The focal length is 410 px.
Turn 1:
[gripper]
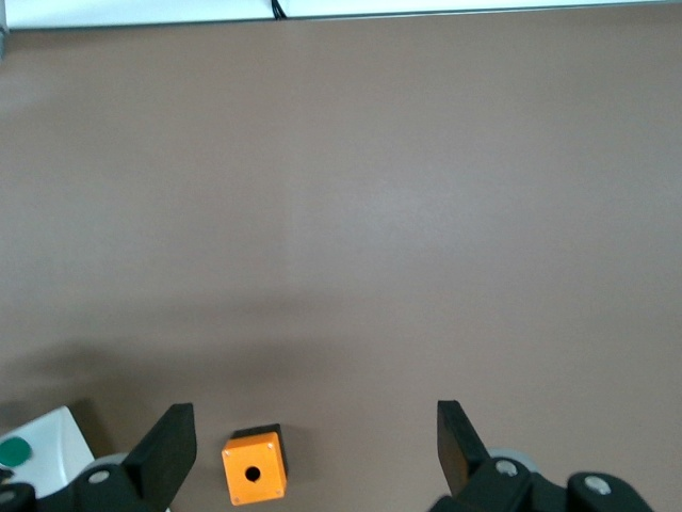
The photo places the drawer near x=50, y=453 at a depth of 538 mm.
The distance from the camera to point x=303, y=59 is 604 mm.
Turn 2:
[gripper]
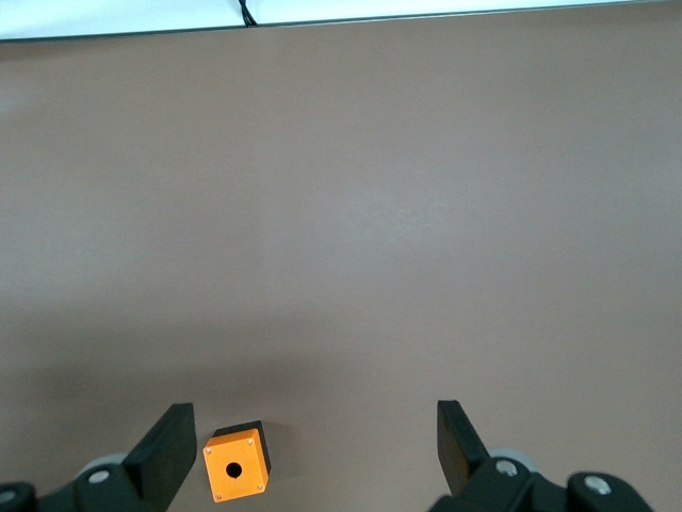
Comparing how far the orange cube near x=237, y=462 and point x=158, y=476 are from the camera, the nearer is point x=158, y=476.
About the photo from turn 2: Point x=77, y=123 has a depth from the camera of 620 mm.
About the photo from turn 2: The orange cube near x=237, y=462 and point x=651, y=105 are 821 mm apart.
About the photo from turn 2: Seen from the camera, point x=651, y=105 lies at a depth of 639 mm.
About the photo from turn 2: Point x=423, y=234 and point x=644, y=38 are 460 mm apart.
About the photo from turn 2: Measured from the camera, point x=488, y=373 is 640 mm away.
